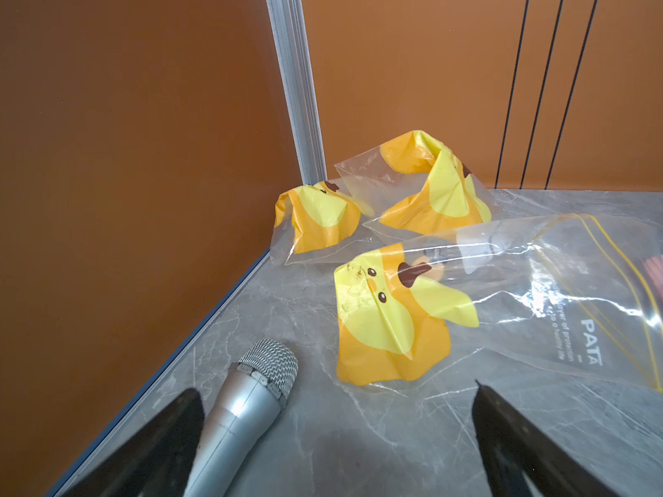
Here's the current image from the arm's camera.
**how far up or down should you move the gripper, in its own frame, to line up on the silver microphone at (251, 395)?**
7.4 centimeters down.

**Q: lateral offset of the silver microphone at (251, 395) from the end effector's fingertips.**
5.6 centimeters to the left.

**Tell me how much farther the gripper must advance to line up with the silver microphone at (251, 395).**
5.7 centimeters.

